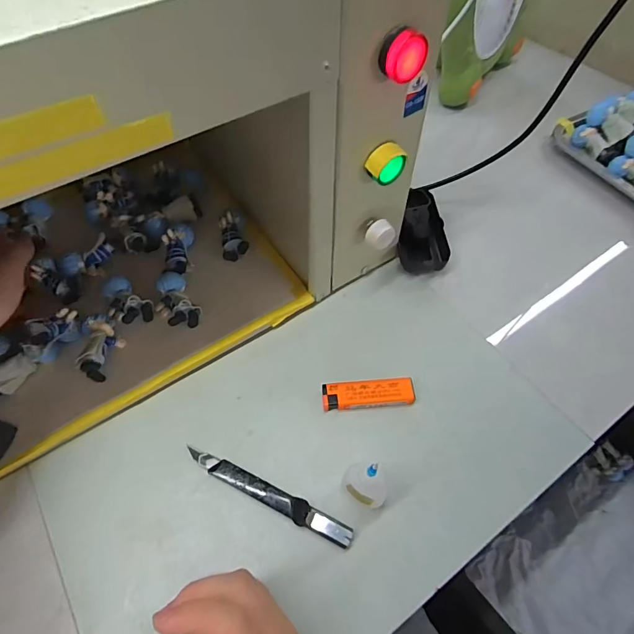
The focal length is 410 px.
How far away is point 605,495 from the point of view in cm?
64.3

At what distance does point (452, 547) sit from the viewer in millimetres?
306

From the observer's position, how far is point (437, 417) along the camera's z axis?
0.364 meters

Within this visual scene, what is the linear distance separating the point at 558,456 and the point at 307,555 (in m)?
0.219

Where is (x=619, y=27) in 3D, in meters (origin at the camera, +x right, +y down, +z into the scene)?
(0.418, -0.400, 0.567)

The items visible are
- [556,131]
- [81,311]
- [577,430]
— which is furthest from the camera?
[556,131]

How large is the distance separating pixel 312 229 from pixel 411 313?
0.459ft

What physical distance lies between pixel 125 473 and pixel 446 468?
10.41 inches

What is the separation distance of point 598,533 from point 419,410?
1.511 ft

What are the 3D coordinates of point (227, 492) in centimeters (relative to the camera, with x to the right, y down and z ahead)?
(-7.1, 13.9, 32.5)

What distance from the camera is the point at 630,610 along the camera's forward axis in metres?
0.565

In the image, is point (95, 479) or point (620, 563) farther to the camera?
point (620, 563)

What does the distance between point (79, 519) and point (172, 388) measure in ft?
0.387

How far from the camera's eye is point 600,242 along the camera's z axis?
1.541ft

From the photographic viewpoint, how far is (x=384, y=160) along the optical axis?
303 millimetres

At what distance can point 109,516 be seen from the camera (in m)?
0.318

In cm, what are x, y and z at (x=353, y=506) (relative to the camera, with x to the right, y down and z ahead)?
(2.9, 14.9, 32.3)

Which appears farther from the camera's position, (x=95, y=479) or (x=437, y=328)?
(x=437, y=328)

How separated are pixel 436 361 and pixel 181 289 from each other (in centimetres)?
25.6

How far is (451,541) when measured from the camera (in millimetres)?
308

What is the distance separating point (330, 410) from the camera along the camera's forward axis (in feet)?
1.178

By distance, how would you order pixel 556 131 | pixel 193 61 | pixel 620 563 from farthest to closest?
pixel 620 563 → pixel 556 131 → pixel 193 61

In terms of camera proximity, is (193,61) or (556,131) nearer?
(193,61)
